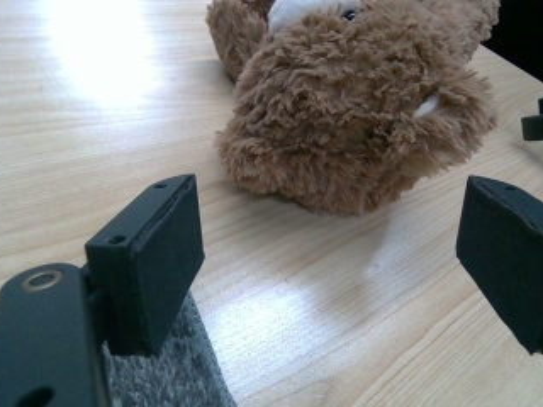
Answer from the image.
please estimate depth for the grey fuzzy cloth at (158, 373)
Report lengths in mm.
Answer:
146
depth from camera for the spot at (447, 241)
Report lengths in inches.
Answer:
9.2
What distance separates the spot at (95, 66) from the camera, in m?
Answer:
0.299
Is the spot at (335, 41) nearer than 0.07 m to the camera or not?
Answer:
no
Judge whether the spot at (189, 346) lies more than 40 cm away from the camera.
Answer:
no
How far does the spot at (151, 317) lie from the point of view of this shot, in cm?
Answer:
8.0
